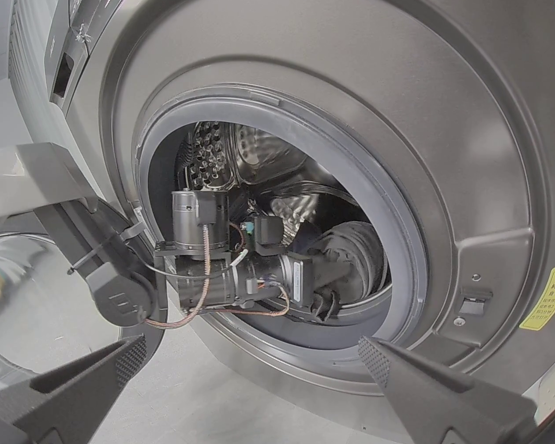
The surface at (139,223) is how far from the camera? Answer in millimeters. 314 mm.
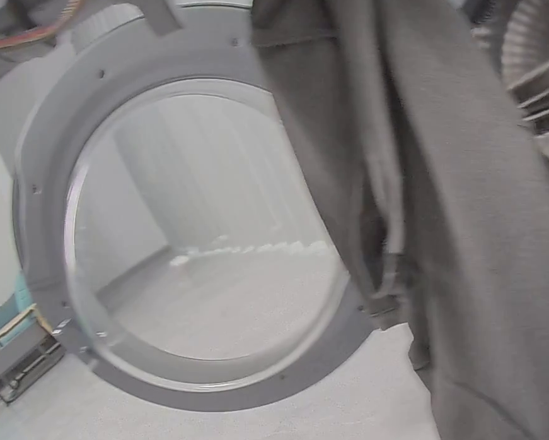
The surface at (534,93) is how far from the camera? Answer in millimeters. 435 mm.
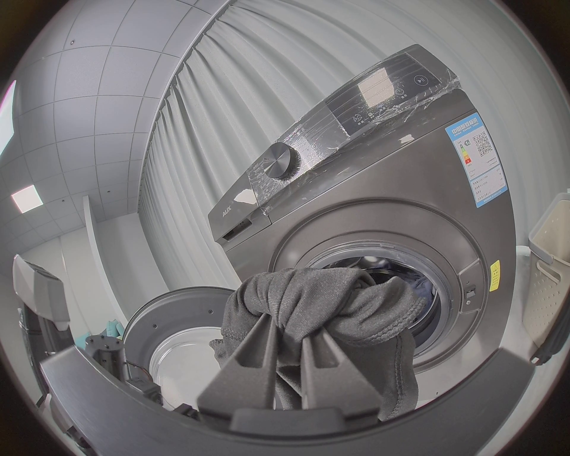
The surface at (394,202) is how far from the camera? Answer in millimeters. 185 mm.
